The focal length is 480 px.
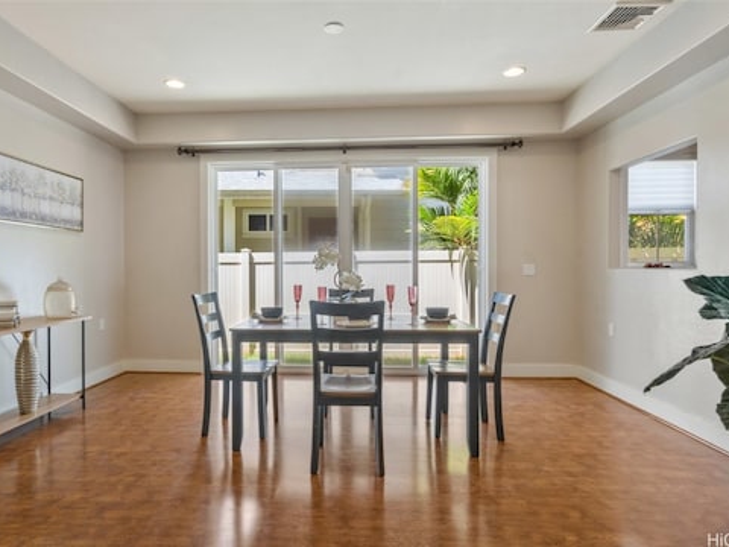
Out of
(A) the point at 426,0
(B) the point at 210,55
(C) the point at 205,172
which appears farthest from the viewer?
(C) the point at 205,172

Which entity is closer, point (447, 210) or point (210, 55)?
point (210, 55)

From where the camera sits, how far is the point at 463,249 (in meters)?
5.31

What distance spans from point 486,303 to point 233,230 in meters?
2.85

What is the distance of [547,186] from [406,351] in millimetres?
2252

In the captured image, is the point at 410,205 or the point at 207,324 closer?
the point at 207,324

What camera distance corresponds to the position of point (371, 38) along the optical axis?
10.8ft

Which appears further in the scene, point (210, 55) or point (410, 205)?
point (410, 205)

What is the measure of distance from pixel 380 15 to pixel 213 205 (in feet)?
9.65

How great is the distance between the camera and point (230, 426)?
11.0 ft

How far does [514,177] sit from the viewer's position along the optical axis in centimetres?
509

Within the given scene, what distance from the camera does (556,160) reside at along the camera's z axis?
5.09m

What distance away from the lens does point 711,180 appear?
3.27 m

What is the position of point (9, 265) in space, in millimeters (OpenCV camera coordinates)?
(-2611, -61, 3337)

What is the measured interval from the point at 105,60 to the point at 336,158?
2339mm

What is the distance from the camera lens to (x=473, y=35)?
329 centimetres

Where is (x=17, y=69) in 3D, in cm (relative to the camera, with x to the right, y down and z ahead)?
(-228, -134, 298)

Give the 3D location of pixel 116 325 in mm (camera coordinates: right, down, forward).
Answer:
(-2626, 554, 4878)

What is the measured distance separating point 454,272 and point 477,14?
280cm

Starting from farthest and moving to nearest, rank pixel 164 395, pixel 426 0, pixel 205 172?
pixel 205 172 > pixel 164 395 > pixel 426 0

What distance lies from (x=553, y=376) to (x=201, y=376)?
365 cm

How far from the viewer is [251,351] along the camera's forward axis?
5.35 meters

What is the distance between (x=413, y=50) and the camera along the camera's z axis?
11.5 feet
